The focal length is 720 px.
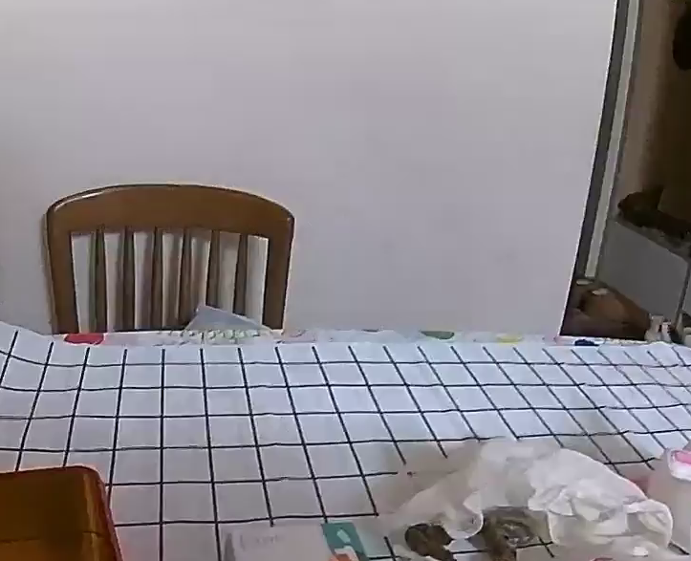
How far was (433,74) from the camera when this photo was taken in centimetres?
139.9

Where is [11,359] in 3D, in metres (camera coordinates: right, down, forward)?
(-0.316, 0.066, 0.626)

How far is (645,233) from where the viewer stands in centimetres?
305.2

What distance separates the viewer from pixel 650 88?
10.282 ft

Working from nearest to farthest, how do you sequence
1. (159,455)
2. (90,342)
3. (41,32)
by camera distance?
(159,455) < (90,342) < (41,32)

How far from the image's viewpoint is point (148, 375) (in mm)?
651

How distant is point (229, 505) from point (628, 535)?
0.284m

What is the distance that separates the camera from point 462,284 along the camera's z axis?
1.581 metres

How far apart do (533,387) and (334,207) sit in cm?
80.1

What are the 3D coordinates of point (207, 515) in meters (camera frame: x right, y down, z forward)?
(-0.096, 0.161, 0.471)

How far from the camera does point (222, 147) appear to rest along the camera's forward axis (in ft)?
4.385

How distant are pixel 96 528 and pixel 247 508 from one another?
114mm

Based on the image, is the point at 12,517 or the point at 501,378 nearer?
the point at 12,517

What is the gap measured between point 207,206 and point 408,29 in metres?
0.527

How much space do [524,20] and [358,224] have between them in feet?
1.847

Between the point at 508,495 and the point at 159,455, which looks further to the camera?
the point at 159,455

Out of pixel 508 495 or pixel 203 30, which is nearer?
pixel 508 495

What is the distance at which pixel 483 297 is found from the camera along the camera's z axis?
160.6cm

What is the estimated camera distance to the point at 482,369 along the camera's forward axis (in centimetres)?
73.1

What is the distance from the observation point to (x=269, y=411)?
0.611 metres

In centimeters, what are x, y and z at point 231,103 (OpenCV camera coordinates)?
(-20.8, -33.8, 131.2)

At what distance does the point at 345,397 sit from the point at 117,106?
0.854 meters

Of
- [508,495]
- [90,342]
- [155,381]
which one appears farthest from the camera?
[90,342]
